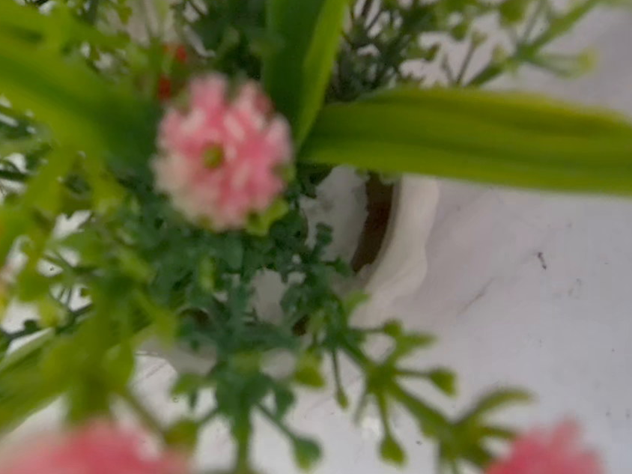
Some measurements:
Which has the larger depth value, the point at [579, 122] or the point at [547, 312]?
The point at [547, 312] is the more distant one.

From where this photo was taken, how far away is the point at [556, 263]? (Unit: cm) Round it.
Roughly 18 cm from the viewpoint.

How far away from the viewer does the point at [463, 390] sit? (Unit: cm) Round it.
Maybe 18 cm.

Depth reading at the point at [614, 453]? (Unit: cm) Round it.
Somewhere near 17 cm.

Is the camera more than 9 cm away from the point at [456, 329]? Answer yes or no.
Yes.

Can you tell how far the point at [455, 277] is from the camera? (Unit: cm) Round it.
It's roughly 18 cm from the lens.

